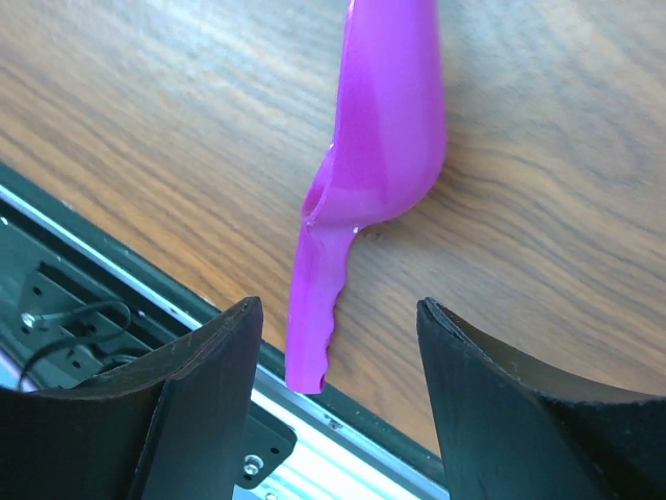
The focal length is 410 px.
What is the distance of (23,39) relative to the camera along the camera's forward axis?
0.195 m

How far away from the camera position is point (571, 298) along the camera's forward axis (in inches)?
7.56

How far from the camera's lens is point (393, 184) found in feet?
0.459

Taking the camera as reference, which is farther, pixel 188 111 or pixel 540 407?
pixel 188 111

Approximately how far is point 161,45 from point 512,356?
190 millimetres

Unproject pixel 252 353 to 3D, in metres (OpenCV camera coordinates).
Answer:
(-0.029, 0.032, 0.135)

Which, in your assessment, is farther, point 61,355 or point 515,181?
point 61,355

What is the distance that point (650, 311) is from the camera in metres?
0.186

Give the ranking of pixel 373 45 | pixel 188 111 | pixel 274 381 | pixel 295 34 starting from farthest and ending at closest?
pixel 274 381 → pixel 188 111 → pixel 295 34 → pixel 373 45

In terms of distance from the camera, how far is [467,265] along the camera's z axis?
0.196 m

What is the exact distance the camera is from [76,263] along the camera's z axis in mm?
251

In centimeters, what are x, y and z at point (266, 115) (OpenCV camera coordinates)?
(-3.4, -6.4, 18.6)

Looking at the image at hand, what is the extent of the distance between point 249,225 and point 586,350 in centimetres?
18.1

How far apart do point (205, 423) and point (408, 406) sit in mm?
176

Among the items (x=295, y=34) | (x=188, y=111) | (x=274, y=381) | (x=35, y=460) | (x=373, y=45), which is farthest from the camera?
(x=274, y=381)

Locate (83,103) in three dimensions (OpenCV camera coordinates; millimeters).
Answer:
(-129, -77, 203)

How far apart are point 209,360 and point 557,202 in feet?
0.508

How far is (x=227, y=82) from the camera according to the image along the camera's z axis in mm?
183

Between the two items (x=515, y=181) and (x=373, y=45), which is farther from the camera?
(x=515, y=181)

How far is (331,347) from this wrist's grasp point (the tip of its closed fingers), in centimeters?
9.3

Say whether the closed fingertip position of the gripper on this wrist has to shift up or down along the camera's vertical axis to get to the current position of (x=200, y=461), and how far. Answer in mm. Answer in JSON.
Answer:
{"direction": "down", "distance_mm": 26}

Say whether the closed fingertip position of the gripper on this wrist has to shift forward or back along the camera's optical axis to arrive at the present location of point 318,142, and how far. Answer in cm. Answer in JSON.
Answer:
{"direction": "forward", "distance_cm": 3.7}

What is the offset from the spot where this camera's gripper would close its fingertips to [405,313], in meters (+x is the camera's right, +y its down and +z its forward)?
(0.035, 0.012, 0.066)

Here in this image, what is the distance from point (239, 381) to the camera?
11.9cm

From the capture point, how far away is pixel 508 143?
0.169 m

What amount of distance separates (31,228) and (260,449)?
0.202 meters
